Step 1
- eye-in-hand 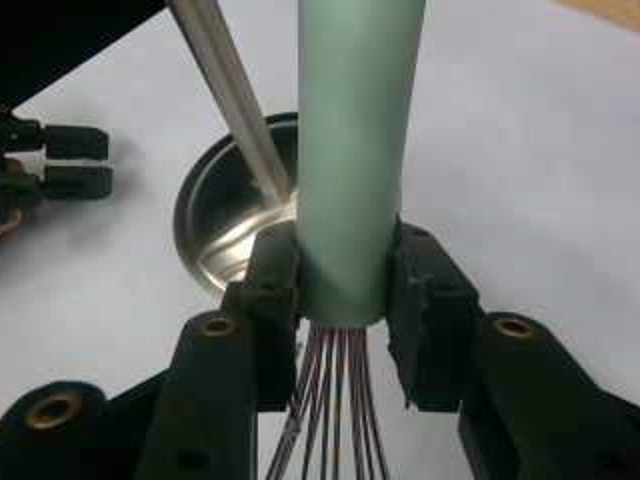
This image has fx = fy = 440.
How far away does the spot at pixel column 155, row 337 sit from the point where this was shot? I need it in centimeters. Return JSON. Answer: {"value_cm": 25.1}
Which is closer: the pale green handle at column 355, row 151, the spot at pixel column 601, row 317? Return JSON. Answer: {"value": "pale green handle at column 355, row 151"}
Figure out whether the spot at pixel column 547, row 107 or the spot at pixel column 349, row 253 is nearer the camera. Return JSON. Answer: {"value": "spot at pixel column 349, row 253"}
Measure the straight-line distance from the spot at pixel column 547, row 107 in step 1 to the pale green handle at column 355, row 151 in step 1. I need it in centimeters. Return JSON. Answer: {"value_cm": 25.0}
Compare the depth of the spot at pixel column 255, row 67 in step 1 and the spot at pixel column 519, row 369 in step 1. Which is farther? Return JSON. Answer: {"value": "spot at pixel column 255, row 67 in step 1"}
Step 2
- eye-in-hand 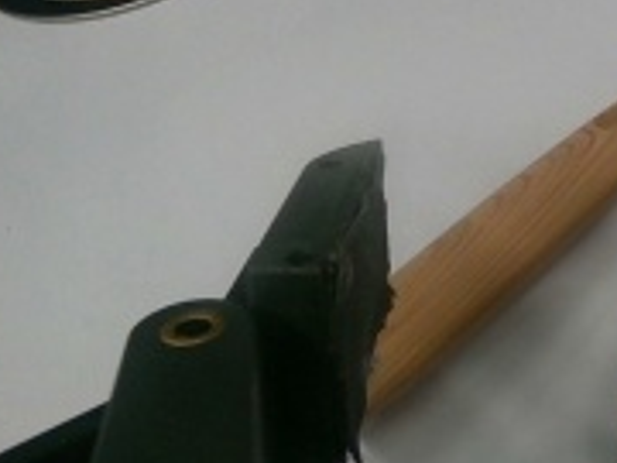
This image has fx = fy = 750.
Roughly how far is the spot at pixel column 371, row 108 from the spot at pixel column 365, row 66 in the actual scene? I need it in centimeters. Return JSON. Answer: {"value_cm": 1.8}
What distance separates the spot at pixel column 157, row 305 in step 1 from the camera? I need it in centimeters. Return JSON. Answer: {"value_cm": 26.1}
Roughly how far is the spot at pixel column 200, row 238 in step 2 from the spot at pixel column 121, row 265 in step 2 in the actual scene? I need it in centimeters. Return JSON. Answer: {"value_cm": 2.3}
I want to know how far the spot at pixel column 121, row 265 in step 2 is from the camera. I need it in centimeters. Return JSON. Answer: {"value_cm": 21.9}
